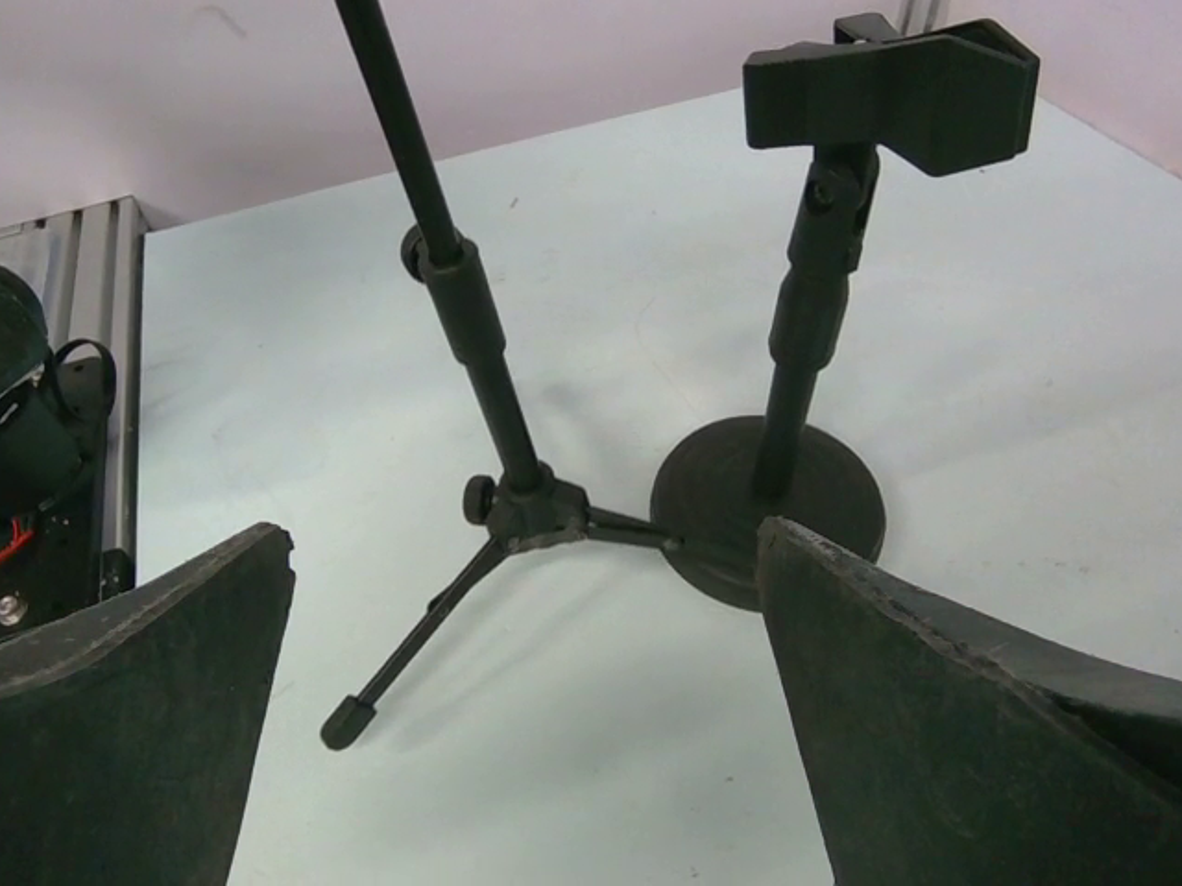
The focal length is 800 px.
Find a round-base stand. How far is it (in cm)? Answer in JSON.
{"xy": [706, 508], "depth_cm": 38.0}
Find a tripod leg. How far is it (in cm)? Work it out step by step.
Pixel: (353, 715)
Opposite edges: (327, 746), (496, 541)
Apparent size = √((496 - 327)² + (746 - 541)²) = 266 px
Actual size ≈ 10.4 cm
Distance from the camera = focal length × actual size / apparent size = 800 × 10.4 / 266 = 31.3 cm
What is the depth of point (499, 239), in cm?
56.4
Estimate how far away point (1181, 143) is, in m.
0.56
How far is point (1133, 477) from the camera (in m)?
0.39
